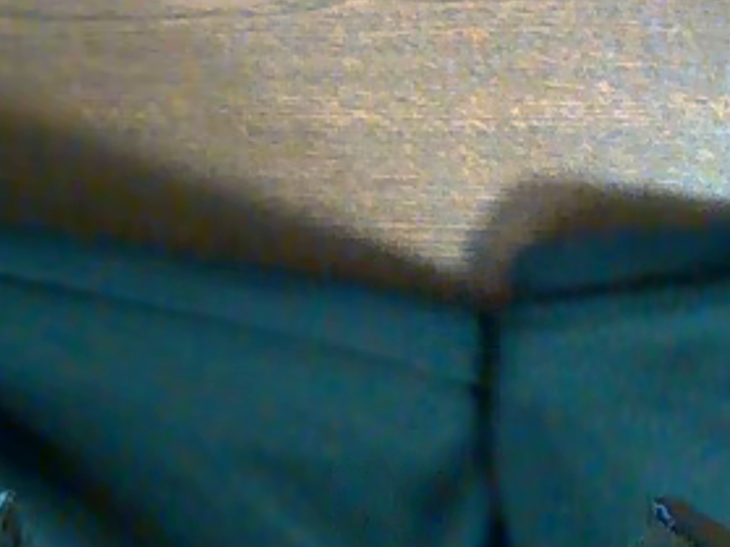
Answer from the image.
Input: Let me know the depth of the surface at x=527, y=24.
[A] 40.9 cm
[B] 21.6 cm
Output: B
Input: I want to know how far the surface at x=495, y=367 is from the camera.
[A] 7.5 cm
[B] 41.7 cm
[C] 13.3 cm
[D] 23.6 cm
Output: D
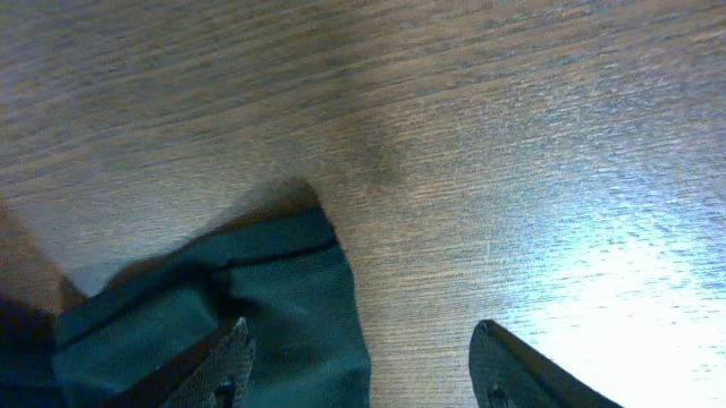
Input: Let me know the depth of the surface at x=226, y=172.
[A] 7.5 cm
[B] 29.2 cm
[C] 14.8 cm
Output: C
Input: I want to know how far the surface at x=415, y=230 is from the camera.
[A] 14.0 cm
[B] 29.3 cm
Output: A
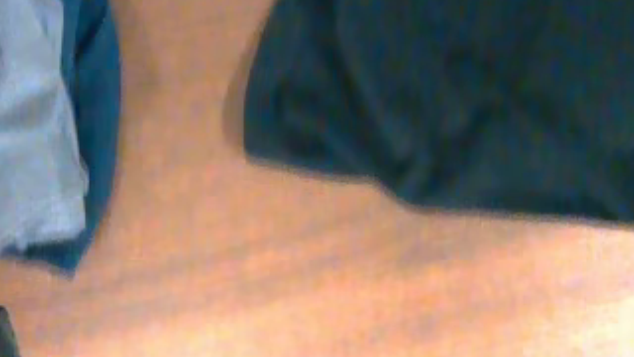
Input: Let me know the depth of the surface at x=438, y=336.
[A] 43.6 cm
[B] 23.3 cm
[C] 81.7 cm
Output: A
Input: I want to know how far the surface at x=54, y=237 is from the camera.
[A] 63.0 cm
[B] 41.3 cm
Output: B
